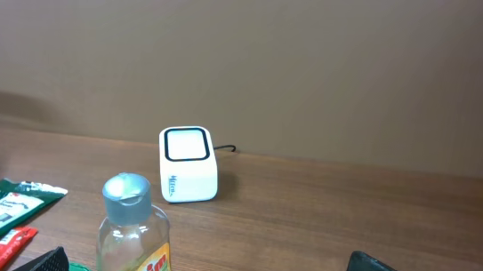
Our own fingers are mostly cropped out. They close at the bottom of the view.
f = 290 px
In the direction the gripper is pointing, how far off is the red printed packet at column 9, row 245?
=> About 0.207 m.
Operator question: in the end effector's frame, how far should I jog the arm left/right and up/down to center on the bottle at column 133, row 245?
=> Left by 0.051 m, down by 0.066 m.
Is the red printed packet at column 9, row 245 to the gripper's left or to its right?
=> Left.
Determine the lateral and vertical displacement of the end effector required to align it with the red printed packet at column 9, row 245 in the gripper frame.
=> Left by 0.249 m, down by 0.176 m.
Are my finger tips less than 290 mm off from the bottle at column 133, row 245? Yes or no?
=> Yes.
